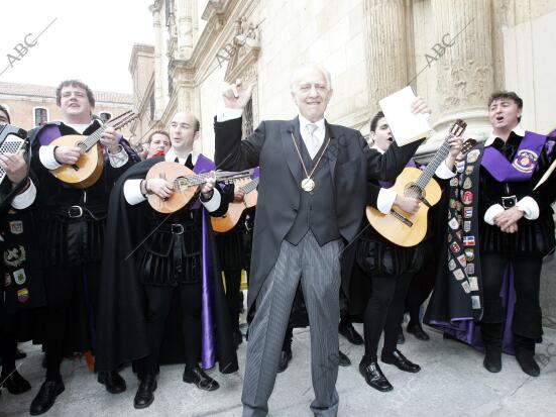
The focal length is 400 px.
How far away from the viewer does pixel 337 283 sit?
7.00 ft

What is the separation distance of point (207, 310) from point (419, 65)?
161 inches

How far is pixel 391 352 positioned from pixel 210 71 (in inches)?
528

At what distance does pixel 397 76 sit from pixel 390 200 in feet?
9.65

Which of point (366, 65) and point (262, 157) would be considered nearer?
point (262, 157)

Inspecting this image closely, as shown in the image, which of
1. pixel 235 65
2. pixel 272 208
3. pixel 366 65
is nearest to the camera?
pixel 272 208

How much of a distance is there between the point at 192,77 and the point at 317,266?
16.1m

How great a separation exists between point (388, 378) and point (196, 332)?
136cm

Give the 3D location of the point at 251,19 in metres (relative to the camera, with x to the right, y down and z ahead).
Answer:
(-0.64, -4.59, 9.74)

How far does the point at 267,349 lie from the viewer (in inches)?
81.1

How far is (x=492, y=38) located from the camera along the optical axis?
4.00 meters

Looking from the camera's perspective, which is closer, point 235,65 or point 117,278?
point 117,278

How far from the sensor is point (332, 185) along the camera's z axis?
82.7 inches

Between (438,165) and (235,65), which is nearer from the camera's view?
(438,165)

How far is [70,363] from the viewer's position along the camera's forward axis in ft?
10.8

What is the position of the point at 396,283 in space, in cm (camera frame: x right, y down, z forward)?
(82, 52, 277)

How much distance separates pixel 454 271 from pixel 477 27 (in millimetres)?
2472

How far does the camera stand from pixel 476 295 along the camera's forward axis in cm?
287

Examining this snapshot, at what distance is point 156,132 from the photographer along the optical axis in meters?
4.17

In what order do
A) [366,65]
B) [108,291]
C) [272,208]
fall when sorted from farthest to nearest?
[366,65], [108,291], [272,208]

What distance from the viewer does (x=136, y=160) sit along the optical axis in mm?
3157

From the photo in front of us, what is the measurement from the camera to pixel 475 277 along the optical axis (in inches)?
114

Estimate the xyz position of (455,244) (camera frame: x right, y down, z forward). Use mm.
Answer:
(1346, 275, 3030)
